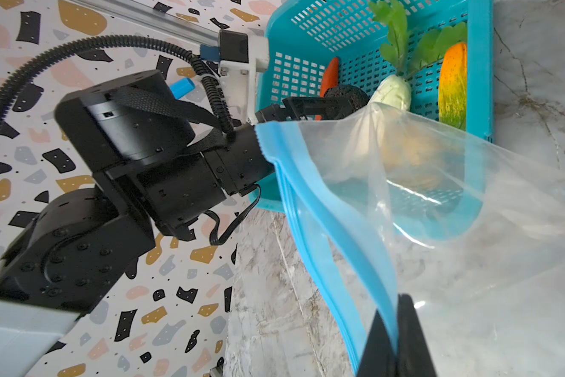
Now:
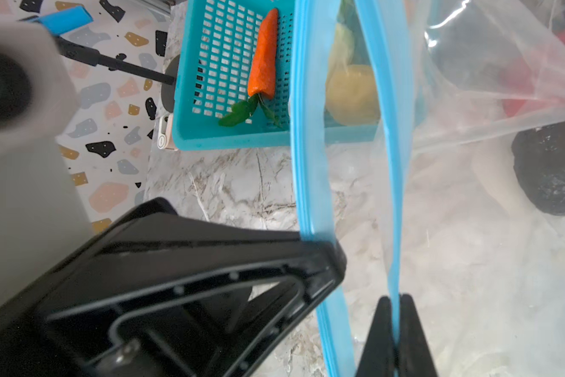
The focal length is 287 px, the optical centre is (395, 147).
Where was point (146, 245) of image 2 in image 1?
moved
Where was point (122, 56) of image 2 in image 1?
hidden
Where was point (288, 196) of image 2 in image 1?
hidden
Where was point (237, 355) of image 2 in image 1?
moved
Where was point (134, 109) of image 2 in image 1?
hidden
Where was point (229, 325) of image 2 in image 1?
moved
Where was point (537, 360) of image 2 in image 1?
out of view
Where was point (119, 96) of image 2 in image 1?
hidden
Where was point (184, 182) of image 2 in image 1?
[267, 219]
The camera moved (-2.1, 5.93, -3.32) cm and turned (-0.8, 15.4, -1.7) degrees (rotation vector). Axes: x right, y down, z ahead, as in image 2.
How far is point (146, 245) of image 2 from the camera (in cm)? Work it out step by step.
Same point in image 1: it moved, so can't triangulate
Depth ≈ 9.9 cm
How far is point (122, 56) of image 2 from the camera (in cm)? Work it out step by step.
Same point in image 1: hidden, so can't triangulate
Depth ≈ 61.0 cm
